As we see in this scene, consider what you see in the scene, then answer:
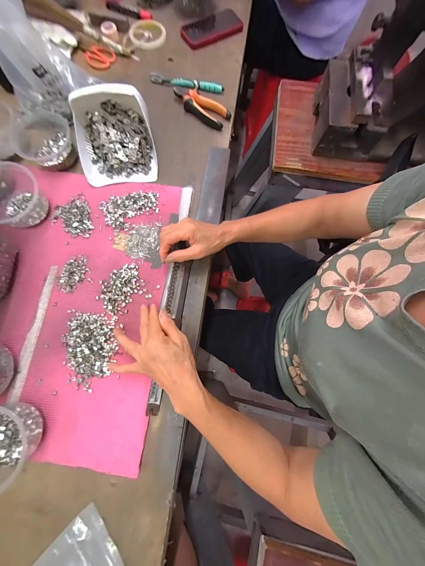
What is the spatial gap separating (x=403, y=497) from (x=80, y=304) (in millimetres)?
466

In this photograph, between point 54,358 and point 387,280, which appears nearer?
point 387,280

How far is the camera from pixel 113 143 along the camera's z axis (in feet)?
1.332

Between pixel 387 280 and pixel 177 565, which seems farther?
pixel 177 565

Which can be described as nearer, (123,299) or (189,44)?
(123,299)

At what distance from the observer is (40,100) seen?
0.421 meters

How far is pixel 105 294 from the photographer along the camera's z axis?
36.9cm

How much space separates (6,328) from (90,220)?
24.8 cm

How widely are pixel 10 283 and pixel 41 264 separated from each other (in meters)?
0.060

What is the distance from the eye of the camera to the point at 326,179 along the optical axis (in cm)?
52.0

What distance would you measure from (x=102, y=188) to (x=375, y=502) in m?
0.599

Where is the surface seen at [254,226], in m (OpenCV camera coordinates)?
(0.078, -0.104, 0.363)

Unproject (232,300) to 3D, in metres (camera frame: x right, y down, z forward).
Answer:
(0.111, 0.097, 1.080)

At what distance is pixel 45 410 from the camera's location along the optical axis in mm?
324

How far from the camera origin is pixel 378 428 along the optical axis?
182mm

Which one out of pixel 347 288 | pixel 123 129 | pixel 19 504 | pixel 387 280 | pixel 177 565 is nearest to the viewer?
pixel 387 280

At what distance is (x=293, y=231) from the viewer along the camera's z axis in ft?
1.265

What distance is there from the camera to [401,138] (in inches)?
18.48

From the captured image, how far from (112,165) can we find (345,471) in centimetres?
60.8

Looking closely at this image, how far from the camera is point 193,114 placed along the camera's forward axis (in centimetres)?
48.1

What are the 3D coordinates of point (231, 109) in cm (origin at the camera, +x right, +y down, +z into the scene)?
(4.6, -43.2, 49.3)

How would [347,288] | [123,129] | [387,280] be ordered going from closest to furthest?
[387,280] < [347,288] < [123,129]

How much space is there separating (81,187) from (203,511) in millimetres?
1076
